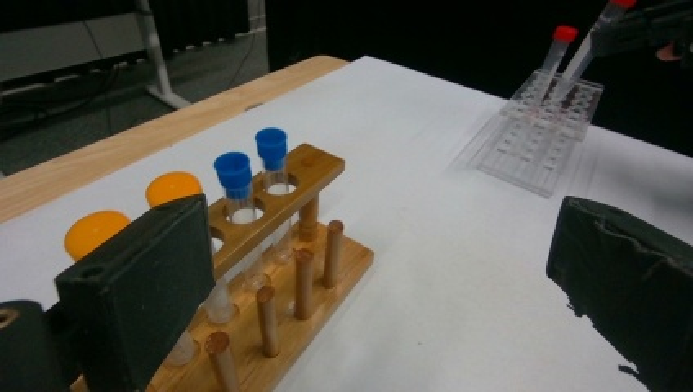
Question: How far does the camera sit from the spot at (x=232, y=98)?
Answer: 520 mm

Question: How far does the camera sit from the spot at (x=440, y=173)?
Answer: 383 mm

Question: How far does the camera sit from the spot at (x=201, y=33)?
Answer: 2235 mm

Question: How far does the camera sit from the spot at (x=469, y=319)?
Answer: 250 mm

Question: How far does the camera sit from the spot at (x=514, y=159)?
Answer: 381 mm

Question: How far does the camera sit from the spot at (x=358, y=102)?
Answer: 500 mm

